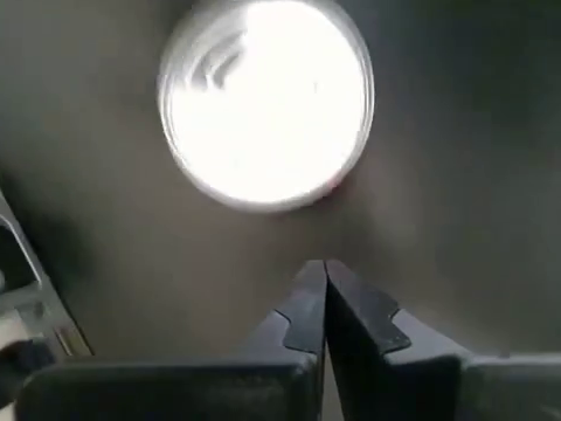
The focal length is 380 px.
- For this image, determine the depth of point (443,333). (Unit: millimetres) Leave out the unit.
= 178
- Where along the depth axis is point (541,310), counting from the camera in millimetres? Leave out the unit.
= 172
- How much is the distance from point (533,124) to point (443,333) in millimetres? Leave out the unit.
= 107
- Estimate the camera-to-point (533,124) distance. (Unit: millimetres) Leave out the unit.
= 171
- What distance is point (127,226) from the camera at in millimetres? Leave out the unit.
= 198
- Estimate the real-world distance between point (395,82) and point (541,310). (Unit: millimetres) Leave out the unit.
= 128
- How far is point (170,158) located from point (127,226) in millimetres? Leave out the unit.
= 42
